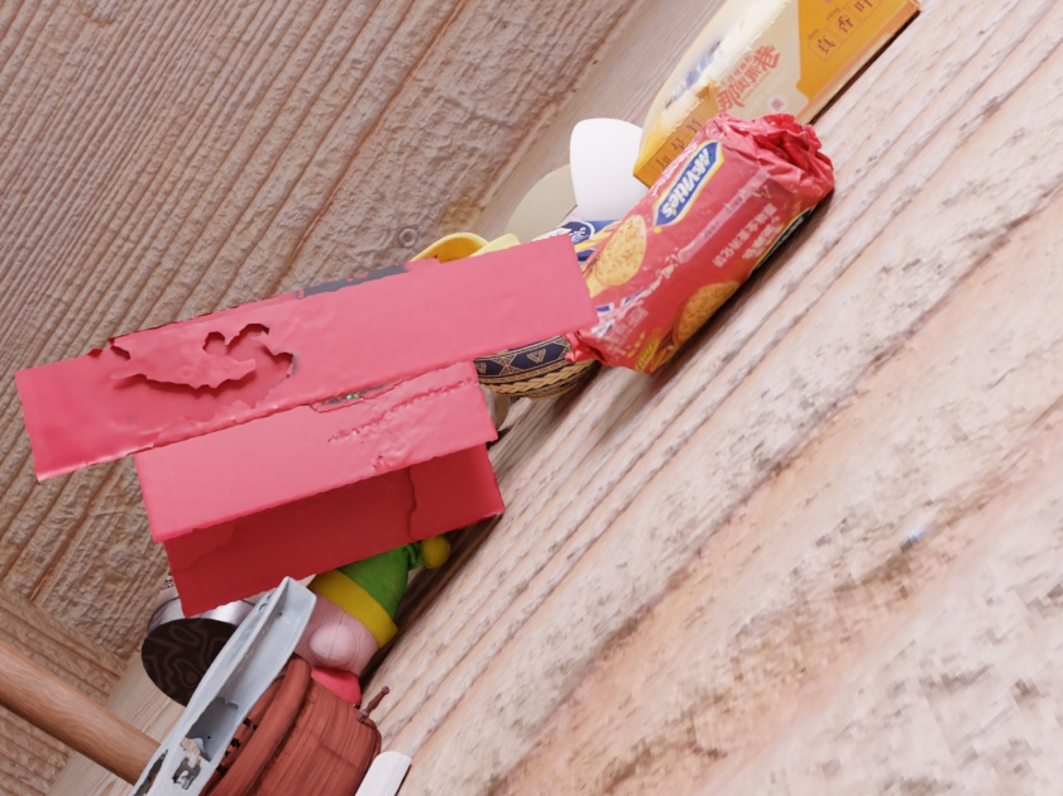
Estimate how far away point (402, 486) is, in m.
0.87
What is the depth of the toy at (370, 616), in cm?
79.3
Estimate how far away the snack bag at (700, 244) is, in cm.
62.9
